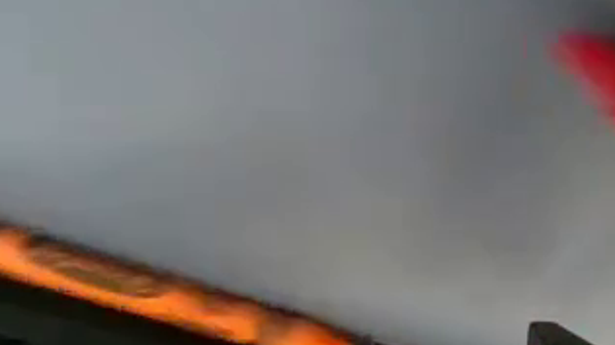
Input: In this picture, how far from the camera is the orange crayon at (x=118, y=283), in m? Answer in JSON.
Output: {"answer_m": 0.122}
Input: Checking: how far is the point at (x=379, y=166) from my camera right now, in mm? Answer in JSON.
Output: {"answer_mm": 87}
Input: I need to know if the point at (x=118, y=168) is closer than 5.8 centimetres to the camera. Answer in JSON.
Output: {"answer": false}
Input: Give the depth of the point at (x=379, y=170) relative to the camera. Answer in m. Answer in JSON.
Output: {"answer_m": 0.087}
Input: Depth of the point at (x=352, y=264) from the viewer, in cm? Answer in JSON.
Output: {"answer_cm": 10.3}
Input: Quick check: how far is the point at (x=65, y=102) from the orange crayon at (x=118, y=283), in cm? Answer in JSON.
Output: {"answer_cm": 4.3}
